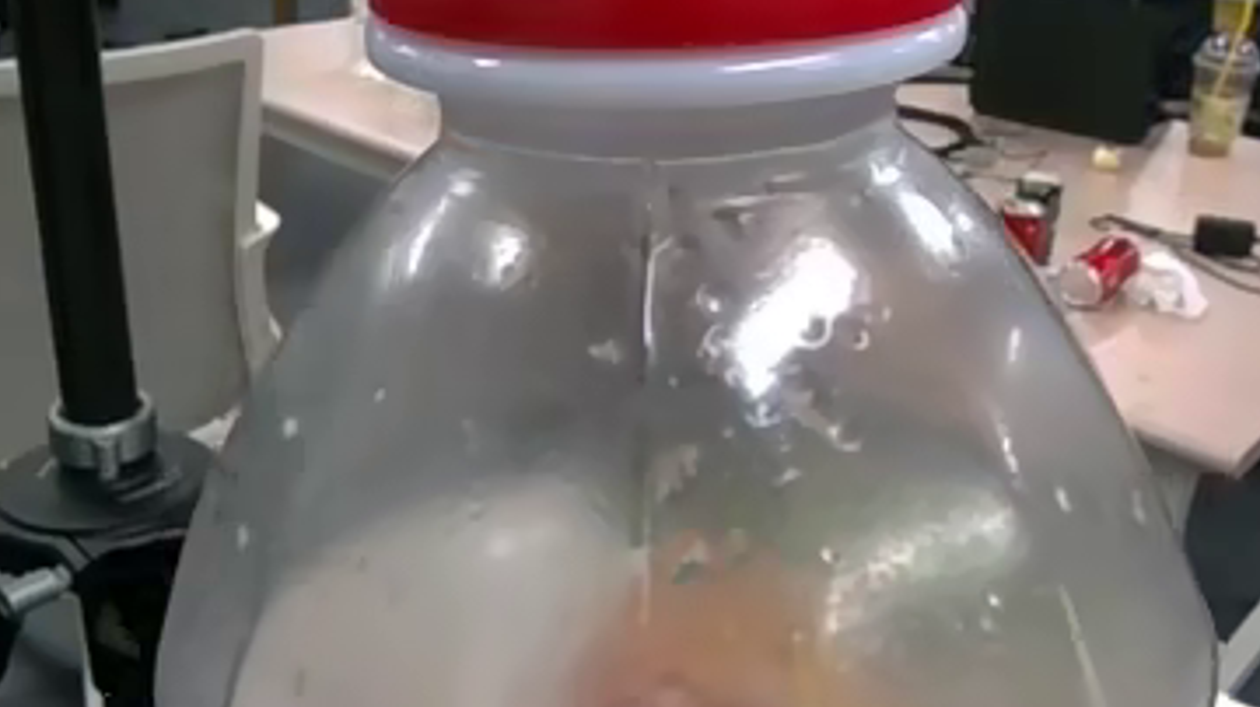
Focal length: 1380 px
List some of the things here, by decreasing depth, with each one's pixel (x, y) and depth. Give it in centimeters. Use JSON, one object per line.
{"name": "red soda can", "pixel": [1048, 190], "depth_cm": 151.8}
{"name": "red soda can", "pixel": [1100, 271], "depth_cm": 147.2}
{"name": "red soda can", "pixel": [1027, 222], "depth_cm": 143.3}

